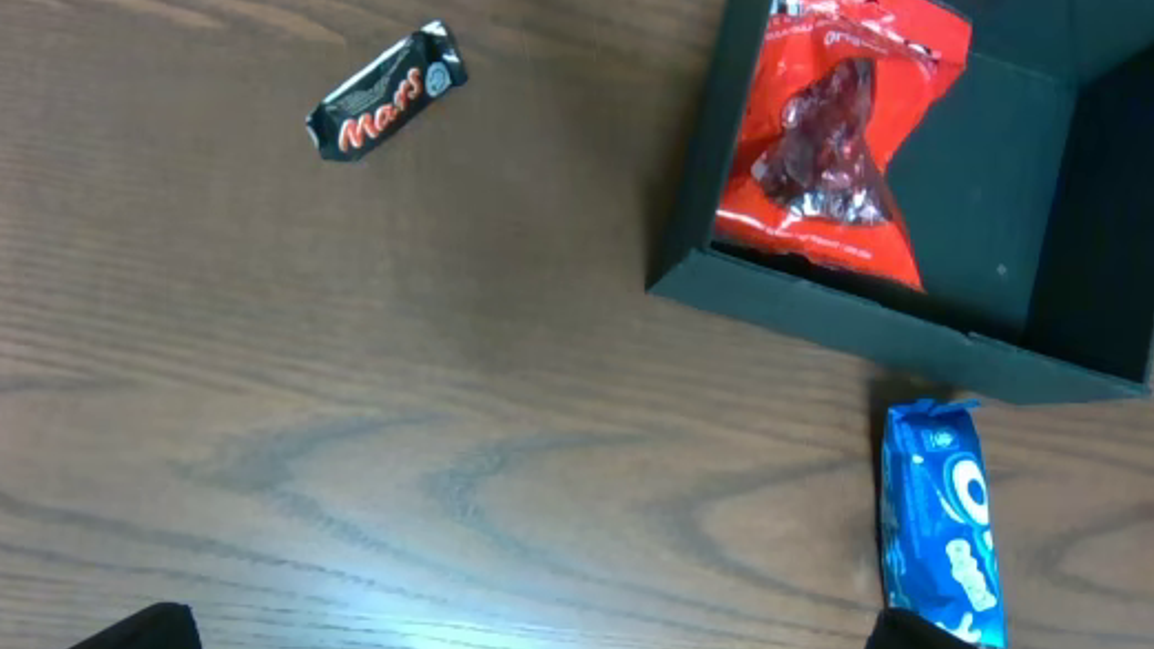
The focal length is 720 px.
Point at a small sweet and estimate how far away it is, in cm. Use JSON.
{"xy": [415, 71], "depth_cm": 33.6}
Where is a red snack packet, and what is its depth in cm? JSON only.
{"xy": [862, 49], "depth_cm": 32.9}
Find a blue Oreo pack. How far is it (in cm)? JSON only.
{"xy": [935, 523], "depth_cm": 32.3}
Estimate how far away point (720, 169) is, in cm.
29.6
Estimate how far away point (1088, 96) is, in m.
0.374
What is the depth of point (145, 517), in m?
0.335
